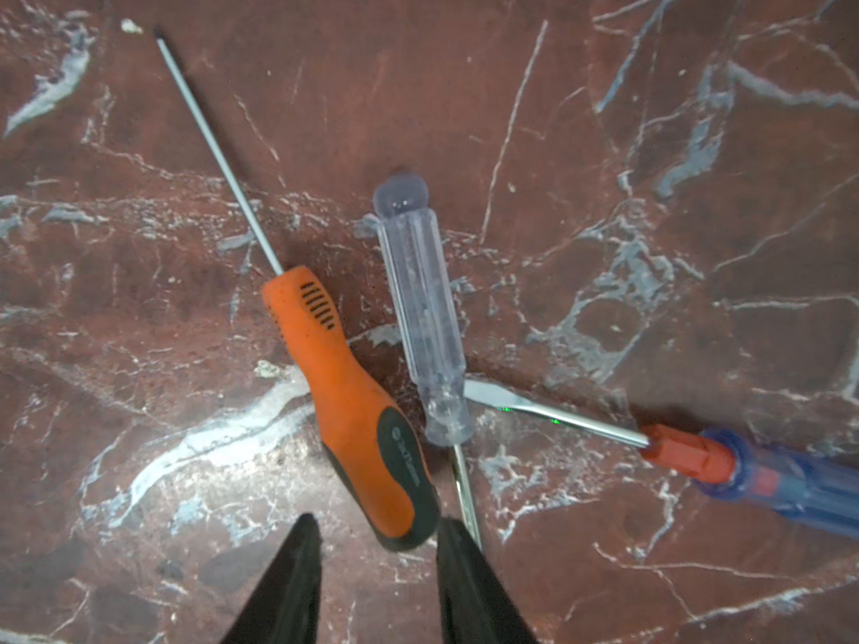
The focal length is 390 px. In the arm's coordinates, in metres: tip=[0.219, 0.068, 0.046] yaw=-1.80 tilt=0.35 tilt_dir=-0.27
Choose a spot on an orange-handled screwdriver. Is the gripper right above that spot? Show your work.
Orange-handled screwdriver: at (368, 436)
Where the gripper would land: (377, 511)
Offset right in the picture ~ -0.002 m
Offset up in the picture ~ 0.019 m
Picture right, in the arm's axes = (cos(yaw), sin(yaw)) = (cos(-1.80), sin(-1.80)) = (-0.227, -0.974)
Picture up, in the arm's axes = (-sin(yaw), cos(yaw)) = (0.974, -0.227)
Move = offset right * picture right + offset up * picture up = -0.002 * (-0.227, -0.974) + 0.019 * (0.974, -0.227) = (0.019, -0.002) m
New position = tip + move = (0.219, 0.068) + (0.019, -0.002) = (0.238, 0.066) m
Length of the move = sqrt(0.019**2 + (-0.002)**2) = 0.019 m
Lined up (within 0.02 m)? 0.019 < 0.02, so yes
